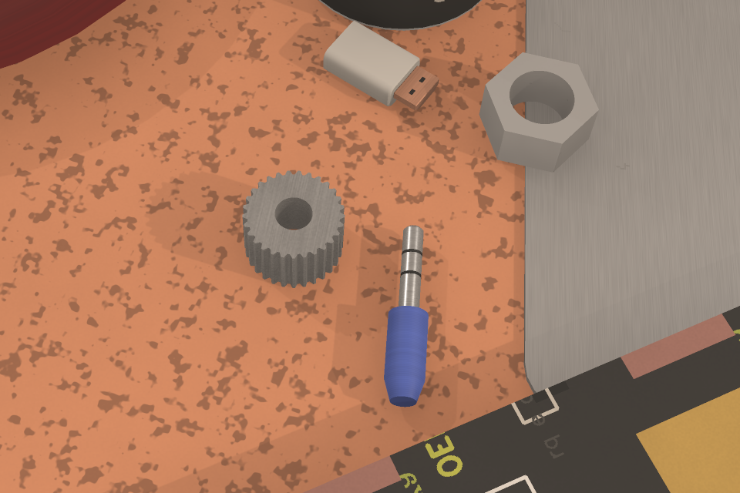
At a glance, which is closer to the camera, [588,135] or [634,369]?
[634,369]

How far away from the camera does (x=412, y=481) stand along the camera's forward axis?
1.140 feet

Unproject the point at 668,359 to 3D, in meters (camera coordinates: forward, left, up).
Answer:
(0.369, -0.085, -0.032)

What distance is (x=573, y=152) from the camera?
0.42 m

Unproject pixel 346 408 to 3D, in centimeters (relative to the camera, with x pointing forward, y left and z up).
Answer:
(38.1, 0.7, -4.7)

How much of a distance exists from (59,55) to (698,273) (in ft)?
0.73

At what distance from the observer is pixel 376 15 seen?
44.0cm

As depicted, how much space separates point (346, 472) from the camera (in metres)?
0.37

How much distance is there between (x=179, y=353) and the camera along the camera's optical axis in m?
0.39

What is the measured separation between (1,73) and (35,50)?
0.03 m

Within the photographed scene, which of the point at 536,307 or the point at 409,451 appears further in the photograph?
the point at 536,307

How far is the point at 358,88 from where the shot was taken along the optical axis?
0.43m

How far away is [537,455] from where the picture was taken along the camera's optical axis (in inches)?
13.89

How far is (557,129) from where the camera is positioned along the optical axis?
1.346 feet

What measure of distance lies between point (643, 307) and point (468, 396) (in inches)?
2.45

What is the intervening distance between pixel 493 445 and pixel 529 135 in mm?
106
